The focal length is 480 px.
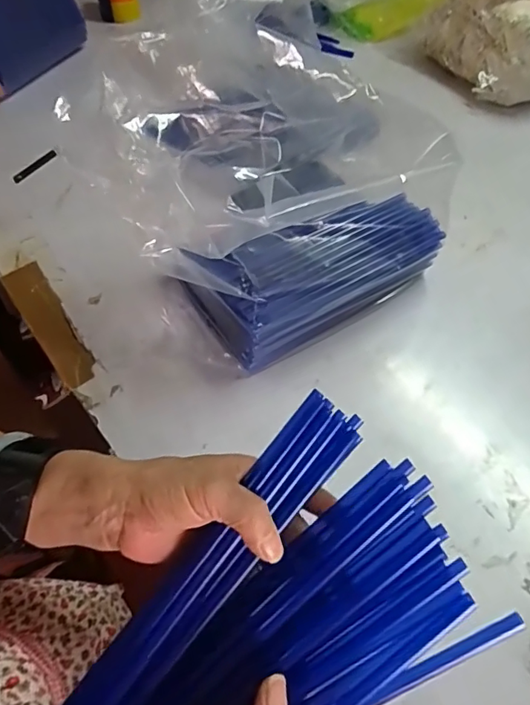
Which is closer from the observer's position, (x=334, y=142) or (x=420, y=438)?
(x=420, y=438)

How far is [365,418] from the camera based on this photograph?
468 mm

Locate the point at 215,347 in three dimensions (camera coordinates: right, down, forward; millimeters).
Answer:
(-51, -12, 510)

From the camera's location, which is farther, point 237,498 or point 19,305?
point 19,305

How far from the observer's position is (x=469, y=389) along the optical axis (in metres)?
0.481

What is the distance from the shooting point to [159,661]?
314 mm

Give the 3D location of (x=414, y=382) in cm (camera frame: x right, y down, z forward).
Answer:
(14.8, 2.3, 48.0)

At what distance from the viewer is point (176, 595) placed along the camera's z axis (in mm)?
317

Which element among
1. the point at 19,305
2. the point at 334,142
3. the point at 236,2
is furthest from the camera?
the point at 236,2

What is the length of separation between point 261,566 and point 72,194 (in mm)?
549

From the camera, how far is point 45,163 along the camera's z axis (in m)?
0.709

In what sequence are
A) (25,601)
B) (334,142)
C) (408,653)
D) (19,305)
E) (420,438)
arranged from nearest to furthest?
1. (408,653)
2. (25,601)
3. (420,438)
4. (19,305)
5. (334,142)

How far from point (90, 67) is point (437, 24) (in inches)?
27.20

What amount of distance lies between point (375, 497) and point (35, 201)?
598mm

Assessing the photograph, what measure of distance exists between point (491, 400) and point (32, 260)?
0.549m

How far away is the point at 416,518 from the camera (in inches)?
12.26

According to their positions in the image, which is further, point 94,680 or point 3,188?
point 3,188

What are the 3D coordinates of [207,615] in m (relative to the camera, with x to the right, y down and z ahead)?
(-0.032, 0.145, 0.315)

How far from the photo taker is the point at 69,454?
1.103 ft

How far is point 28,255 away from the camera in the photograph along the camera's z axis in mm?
599

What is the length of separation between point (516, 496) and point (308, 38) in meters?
0.992

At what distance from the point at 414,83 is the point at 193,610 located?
3.021 feet

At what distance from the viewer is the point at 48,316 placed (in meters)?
0.546
